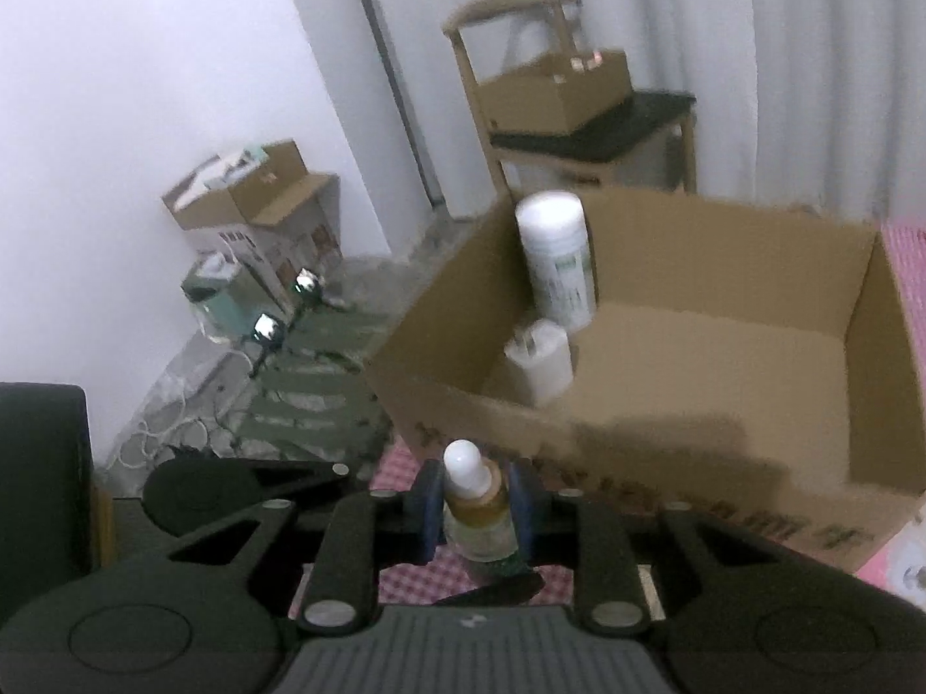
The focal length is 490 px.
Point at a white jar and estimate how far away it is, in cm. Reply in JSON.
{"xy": [552, 224], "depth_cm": 34.8}
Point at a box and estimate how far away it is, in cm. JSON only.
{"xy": [541, 98], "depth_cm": 84.6}
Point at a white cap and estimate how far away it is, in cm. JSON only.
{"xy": [468, 477], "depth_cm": 13.0}
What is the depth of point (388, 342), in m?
0.292
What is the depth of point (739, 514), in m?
0.209
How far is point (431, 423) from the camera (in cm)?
28.7
